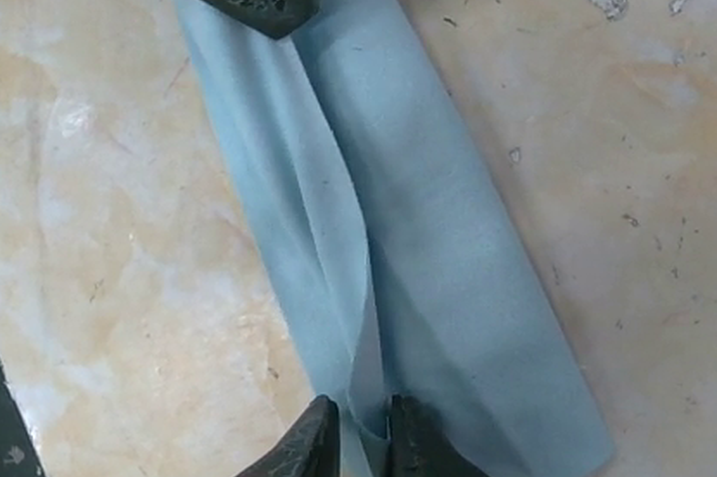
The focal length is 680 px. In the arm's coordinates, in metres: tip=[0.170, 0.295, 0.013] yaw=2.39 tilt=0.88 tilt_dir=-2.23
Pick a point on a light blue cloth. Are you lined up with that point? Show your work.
Light blue cloth: pixel (410, 291)
Where the gripper would land if lowered vertically: (368, 410)
Error right in the picture: about 0.009 m
Error up in the picture: about 0.027 m
Picture right, in the arm's axes = (cos(yaw), sin(yaw)) = (cos(2.39), sin(2.39)) = (-0.731, 0.683)
Picture up, in the arm's axes = (-sin(yaw), cos(yaw)) = (-0.683, -0.731)
Move = error right * picture right + error up * picture up = 0.009 * (-0.731, 0.683) + 0.027 * (-0.683, -0.731) = (-0.025, -0.014) m
Goal = tip + move = (0.170, 0.295) + (-0.025, -0.014) = (0.145, 0.281) m
Length of the move = sqrt((-0.025)^2 + (-0.014)^2) = 0.029 m
Lined up (within 0.02 m)? 0.029 >= 0.02, so no
